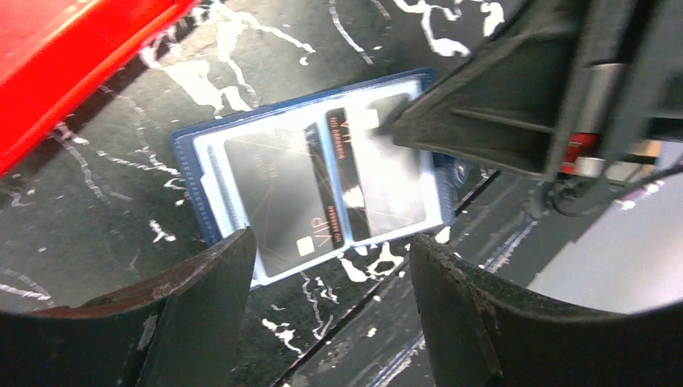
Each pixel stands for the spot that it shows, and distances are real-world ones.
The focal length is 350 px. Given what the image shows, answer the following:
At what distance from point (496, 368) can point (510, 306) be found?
0.50 inches

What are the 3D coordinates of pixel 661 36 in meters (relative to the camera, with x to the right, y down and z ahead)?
(0.107, -0.052, 0.113)

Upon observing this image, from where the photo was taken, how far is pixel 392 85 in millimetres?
208

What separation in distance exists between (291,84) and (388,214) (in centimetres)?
10.0

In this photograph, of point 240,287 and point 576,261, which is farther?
point 576,261

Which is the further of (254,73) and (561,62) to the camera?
(254,73)

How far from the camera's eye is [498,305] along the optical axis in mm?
72

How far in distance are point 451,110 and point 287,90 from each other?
93 mm

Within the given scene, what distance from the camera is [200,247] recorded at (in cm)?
20.3

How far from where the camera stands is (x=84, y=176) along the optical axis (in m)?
0.173

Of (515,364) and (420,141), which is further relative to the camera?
(420,141)

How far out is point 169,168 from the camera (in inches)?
7.36

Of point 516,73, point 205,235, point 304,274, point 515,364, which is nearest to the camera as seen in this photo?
point 515,364

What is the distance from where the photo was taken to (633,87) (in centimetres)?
12.3

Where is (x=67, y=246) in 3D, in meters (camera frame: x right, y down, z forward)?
(-0.138, 0.025, 0.176)

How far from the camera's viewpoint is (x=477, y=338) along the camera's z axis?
0.080 m

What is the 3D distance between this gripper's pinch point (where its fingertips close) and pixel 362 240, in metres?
0.082

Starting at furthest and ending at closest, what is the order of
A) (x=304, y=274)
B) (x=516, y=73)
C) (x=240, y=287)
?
(x=304, y=274)
(x=516, y=73)
(x=240, y=287)

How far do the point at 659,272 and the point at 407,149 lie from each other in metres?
0.434

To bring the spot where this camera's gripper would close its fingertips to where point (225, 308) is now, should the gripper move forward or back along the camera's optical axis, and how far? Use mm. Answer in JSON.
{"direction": "back", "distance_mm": 37}

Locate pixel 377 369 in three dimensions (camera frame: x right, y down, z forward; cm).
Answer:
(3.4, 14.0, 28.1)

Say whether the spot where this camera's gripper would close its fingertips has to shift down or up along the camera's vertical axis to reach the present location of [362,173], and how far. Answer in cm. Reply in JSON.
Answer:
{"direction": "up", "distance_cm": 3.2}

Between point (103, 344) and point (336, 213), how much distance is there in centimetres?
16.8

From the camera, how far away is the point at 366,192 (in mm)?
219

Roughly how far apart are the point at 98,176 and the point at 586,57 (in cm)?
22.2

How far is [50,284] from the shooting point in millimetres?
177

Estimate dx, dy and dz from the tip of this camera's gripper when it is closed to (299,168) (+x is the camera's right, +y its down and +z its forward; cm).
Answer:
(-1.9, -3.4, 5.3)
